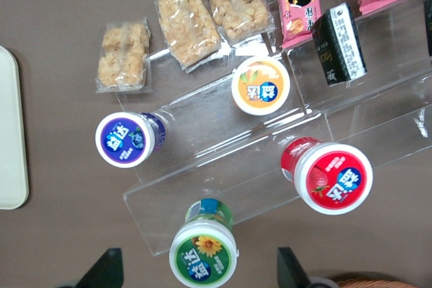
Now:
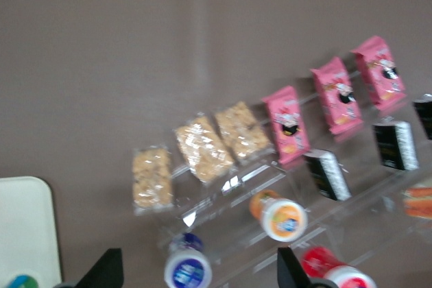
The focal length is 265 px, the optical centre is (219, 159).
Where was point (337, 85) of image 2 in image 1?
out of view
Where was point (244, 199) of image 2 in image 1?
hidden
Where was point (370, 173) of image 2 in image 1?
[410, 89]
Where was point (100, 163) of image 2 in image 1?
[72, 39]
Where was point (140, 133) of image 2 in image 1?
[119, 6]
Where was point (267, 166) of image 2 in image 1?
hidden
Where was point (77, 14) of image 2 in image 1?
out of view
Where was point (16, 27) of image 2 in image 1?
out of view
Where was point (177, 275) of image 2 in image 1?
[110, 137]
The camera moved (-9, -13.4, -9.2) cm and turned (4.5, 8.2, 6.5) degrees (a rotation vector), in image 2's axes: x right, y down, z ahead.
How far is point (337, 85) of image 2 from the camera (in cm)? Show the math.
In image 1: out of view, so can't triangulate
Estimated depth ≈ 45.4 cm
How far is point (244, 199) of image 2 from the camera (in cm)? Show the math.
In image 1: hidden, so can't triangulate
Estimated depth ≈ 51.2 cm
